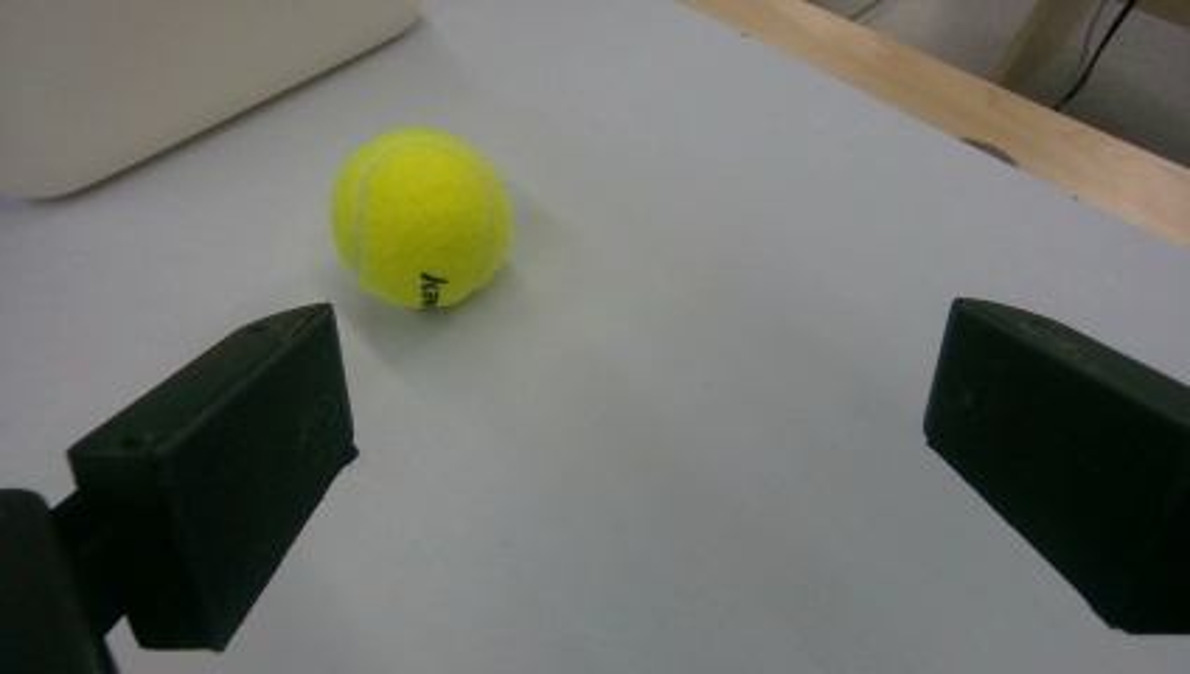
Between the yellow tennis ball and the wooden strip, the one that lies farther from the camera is the wooden strip.
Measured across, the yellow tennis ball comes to 0.061 m.
